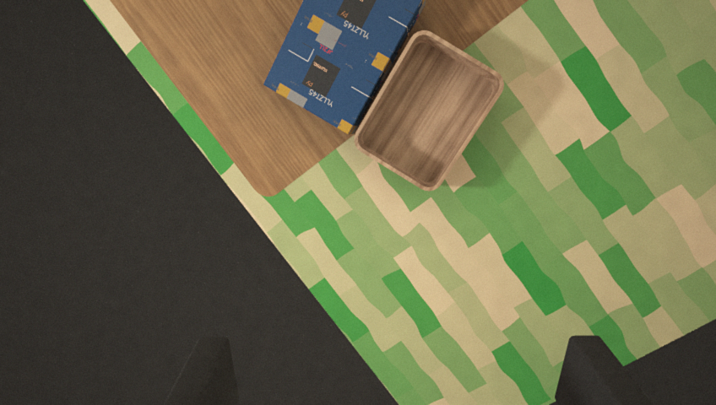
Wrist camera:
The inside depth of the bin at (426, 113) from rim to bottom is 2.9 cm.
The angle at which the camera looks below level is 76 deg.
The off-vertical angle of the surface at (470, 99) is 90 deg.
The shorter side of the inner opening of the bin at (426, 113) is 7.1 cm.
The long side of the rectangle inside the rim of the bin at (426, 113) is 9.5 cm.
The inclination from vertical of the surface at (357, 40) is 90 deg.
